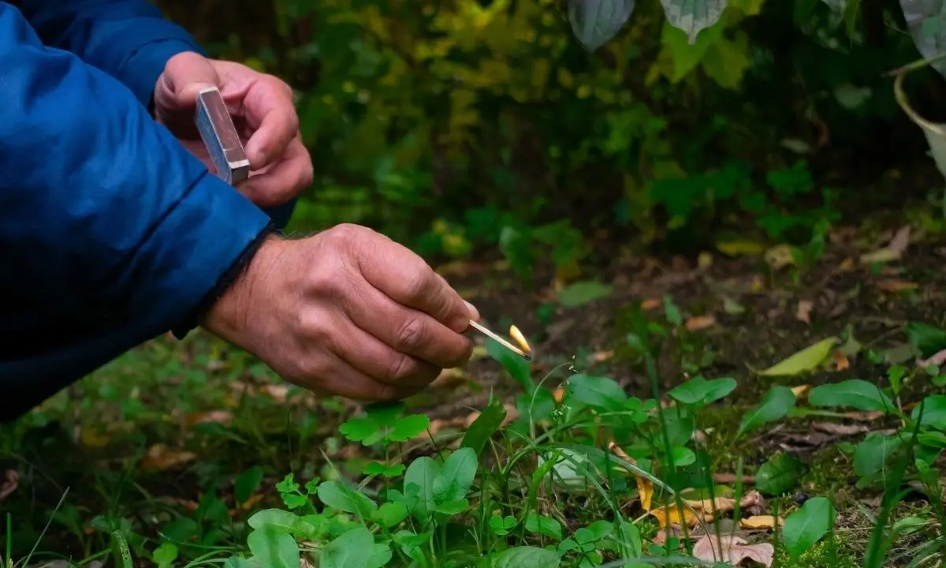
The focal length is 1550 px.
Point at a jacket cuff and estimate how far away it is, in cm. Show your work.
Pixel: (223, 283)
Endpoints: (176, 338), (273, 226)
Size in pixels = sqrt((273 - 176)^2 + (338 - 226)^2) = 148 px
True size ≈ 8.0 cm
Distance = focal length * true size / size in pixels = 1550 * 8.0 / 148 = 83.8 cm
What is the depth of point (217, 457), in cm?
113.2
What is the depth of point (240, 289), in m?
0.84
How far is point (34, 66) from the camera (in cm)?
82.7
